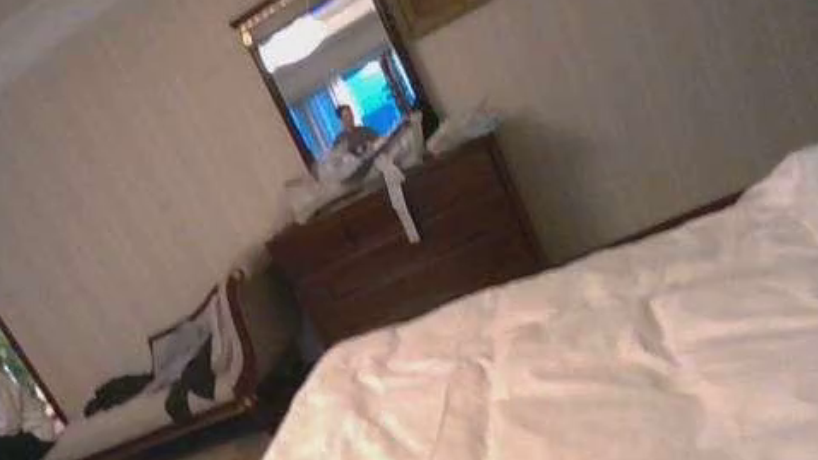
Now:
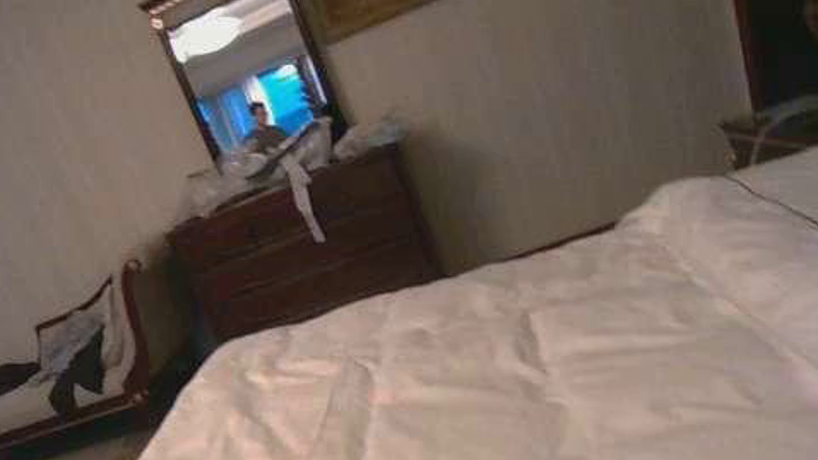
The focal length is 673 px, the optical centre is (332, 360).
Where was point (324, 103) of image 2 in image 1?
[413, 99]
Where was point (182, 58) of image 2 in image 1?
[271, 69]
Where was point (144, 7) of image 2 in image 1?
[234, 24]
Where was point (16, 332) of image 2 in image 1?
[131, 345]
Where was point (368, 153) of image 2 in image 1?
[463, 146]
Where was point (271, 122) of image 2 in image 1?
[358, 122]
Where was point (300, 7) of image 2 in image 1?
[384, 5]
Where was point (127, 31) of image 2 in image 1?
[218, 48]
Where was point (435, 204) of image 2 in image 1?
[534, 191]
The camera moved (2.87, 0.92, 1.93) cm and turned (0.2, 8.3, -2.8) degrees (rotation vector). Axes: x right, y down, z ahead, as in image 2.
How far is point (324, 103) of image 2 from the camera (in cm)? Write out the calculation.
Same point in image 1: (413, 99)
Lens distortion: small
Corrected for the turn = (413, 99) rotated by (-0.2, -8.3, 2.8) degrees = (328, 106)
Parallax in x = 328 - 324 = 4 px, too small to triangulate
Depth ≈ 333.9 cm
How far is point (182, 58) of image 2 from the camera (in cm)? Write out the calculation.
Same point in image 1: (271, 69)
Lens distortion: small
Corrected for the turn = (271, 69) rotated by (-0.2, -8.3, 2.8) degrees = (186, 60)
Parallax in x = 186 - 182 = 4 px, too small to triangulate
Depth ≈ 332.6 cm
